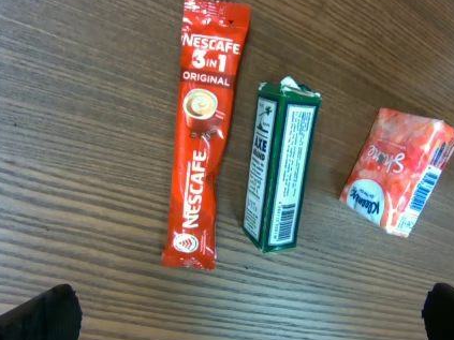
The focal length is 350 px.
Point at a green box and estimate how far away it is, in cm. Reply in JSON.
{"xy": [290, 102], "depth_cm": 18.2}
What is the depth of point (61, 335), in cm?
8.7
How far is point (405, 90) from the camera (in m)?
0.250
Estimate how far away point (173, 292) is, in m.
0.237
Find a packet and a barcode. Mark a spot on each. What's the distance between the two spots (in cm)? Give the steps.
Packet: pixel (411, 141), depth ≈ 21.4 cm
Barcode: pixel (428, 180), depth ≈ 21.2 cm
Offset across the image ≈ 2.6 cm
Depth offset = 21.4 - 21.2 = 0.2 cm
Straight-line distance = √(offset across the image² + depth offset²) = √(2.6² + 0.2²) = 2.6 cm
